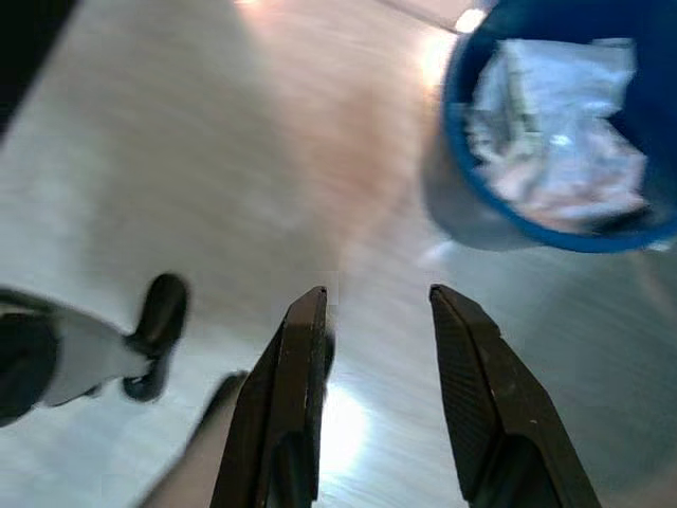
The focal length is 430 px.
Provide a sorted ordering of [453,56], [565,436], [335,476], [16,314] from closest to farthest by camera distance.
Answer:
[565,436] < [16,314] < [453,56] < [335,476]

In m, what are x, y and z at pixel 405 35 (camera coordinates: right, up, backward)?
(0.109, 0.349, -0.698)

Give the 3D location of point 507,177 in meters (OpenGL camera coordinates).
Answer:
(0.199, 0.085, -0.505)

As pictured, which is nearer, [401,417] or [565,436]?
[565,436]

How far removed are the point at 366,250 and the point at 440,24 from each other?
16.60 inches

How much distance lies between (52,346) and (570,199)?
53.3 cm

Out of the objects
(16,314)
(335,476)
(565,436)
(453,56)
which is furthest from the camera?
(335,476)

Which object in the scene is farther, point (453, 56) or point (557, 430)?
point (453, 56)

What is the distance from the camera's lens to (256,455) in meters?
0.066

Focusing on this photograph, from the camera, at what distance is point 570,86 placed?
48.5cm

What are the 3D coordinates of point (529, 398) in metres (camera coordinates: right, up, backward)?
(0.031, -0.025, -0.070)

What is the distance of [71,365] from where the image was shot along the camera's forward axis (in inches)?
15.43

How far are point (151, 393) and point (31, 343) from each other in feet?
1.020

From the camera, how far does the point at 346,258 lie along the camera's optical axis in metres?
0.639

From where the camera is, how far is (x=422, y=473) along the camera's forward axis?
23.40 inches

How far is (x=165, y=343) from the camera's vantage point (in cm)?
61.5

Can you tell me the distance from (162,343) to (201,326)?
0.058m

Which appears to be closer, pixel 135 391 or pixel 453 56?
pixel 453 56

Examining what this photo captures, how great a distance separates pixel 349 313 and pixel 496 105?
1.103ft

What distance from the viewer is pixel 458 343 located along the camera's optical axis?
88 mm

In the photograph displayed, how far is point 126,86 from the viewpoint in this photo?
80.4cm

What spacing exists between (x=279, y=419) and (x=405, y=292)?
577 mm

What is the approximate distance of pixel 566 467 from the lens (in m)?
0.061
